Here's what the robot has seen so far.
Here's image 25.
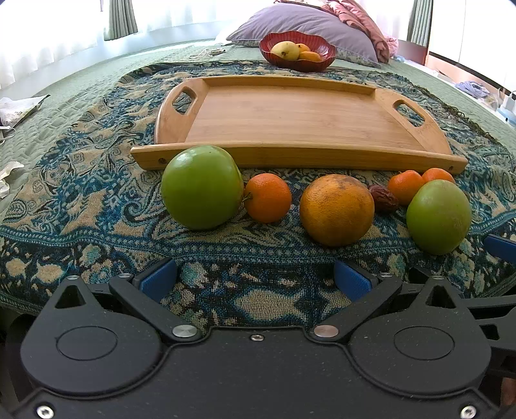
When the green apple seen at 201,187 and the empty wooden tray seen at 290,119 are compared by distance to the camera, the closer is the green apple.
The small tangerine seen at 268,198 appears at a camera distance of 6.2 in.
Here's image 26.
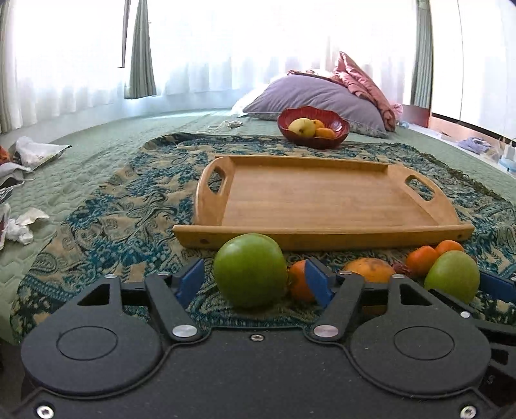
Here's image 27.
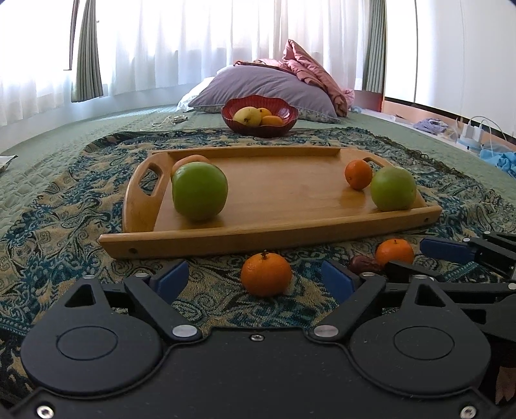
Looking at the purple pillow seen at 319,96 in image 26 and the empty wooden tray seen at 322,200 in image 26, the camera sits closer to the empty wooden tray.
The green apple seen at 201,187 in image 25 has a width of 2.1 in.
